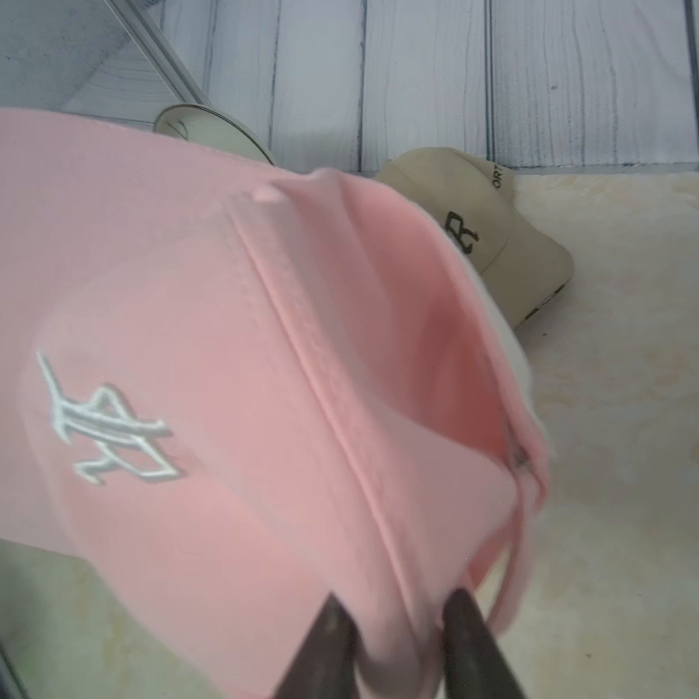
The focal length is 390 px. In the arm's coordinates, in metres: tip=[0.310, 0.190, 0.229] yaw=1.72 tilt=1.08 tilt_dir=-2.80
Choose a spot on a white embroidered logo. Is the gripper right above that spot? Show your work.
White embroidered logo: at (102, 419)
Spot straight below the gripper: (403, 597)
Offset right in the image ≈ -0.086 m
Offset up in the image ≈ 0.043 m
Image right, in the arm's axes = (cos(yaw), sin(yaw)) = (cos(1.72), sin(1.72)) = (-0.149, 0.989)
Image up, in the arm's axes = (-sin(yaw), cos(yaw)) = (-0.989, -0.149)
Move = offset right × image right + offset up × image up = -0.086 × (-0.149, 0.989) + 0.043 × (-0.989, -0.149) = (-0.030, -0.091) m
Goal = tip + move = (0.310, 0.190) + (-0.030, -0.091) = (0.280, 0.099) m
Distance to move = √((-0.030)² + (-0.091)²) = 0.096 m
Lined up (within 0.02 m)? 0.096 ≥ 0.02, so no
